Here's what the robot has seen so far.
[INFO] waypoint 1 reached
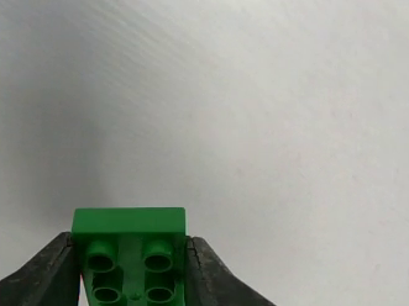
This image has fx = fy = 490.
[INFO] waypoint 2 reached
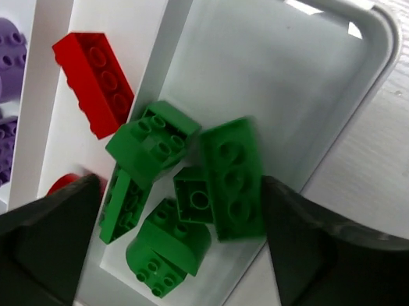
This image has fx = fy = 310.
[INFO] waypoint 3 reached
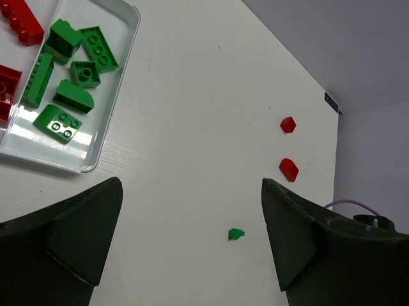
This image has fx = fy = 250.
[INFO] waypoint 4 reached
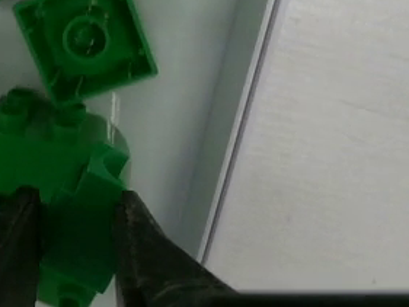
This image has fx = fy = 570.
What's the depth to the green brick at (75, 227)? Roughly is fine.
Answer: 5 inches
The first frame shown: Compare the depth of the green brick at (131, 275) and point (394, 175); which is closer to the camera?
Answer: the green brick at (131, 275)
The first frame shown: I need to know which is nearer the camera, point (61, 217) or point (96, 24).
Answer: point (96, 24)
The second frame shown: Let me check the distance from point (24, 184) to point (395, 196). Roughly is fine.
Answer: 11 inches
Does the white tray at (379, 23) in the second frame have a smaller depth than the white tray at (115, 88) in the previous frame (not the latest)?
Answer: yep
